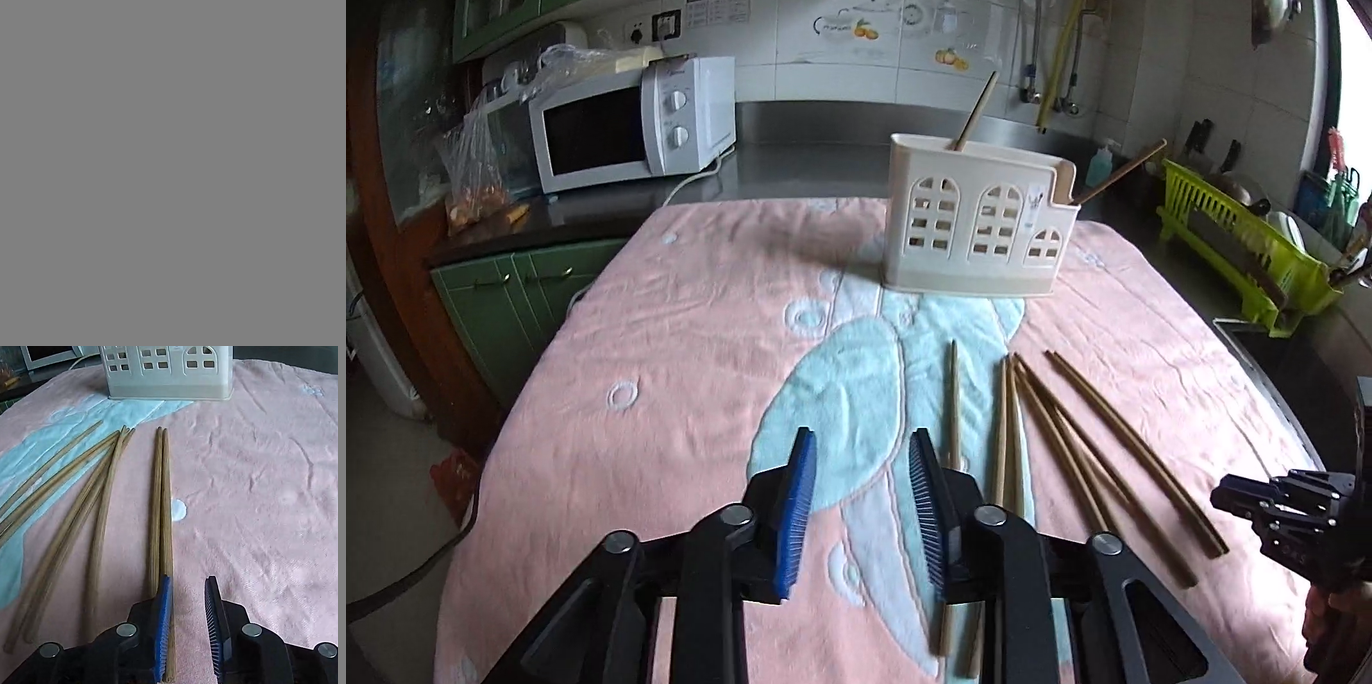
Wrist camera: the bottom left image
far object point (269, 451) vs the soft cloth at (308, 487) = point (269, 451)
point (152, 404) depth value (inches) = 13
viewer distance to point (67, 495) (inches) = 9
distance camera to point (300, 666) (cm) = 6
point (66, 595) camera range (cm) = 16
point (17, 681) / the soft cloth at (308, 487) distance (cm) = 23
